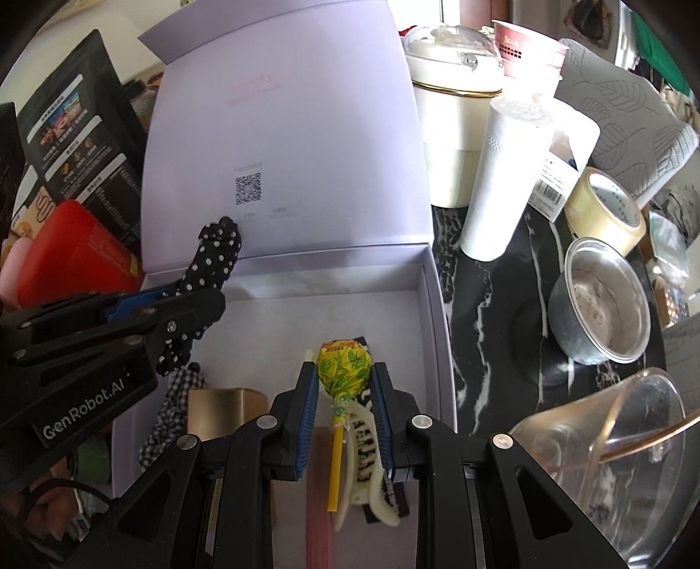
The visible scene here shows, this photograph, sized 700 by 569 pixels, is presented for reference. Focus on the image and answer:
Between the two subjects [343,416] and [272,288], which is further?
[272,288]

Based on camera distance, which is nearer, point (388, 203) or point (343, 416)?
point (343, 416)

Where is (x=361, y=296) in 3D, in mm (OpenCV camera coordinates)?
(13, -2, 202)

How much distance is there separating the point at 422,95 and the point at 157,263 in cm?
23.3

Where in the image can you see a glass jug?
(613,460)

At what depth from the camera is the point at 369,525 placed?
129 millimetres

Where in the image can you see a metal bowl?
[600,302]

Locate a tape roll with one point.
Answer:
(606, 210)

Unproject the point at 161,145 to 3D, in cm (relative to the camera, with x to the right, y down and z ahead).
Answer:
(-15.4, -12.9, 16.1)

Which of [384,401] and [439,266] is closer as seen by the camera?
[384,401]

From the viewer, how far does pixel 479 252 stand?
0.200 meters

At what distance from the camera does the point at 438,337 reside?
13.9 centimetres

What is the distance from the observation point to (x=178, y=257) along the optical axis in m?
0.172

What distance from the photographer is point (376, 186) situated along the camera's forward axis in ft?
0.479

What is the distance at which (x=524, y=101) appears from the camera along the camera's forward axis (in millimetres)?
106

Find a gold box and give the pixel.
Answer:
[223, 407]

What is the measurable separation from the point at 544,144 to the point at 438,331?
130 mm

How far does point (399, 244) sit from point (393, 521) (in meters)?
0.156

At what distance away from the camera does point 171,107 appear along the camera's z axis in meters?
0.155

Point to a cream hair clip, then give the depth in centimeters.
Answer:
[368,442], 12.3 centimeters

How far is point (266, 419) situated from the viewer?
0.256 ft

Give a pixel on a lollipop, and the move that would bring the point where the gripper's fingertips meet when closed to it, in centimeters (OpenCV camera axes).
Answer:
[346, 359], offset (0.0, -1.0, -1.6)

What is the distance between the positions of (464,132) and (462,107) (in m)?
0.019
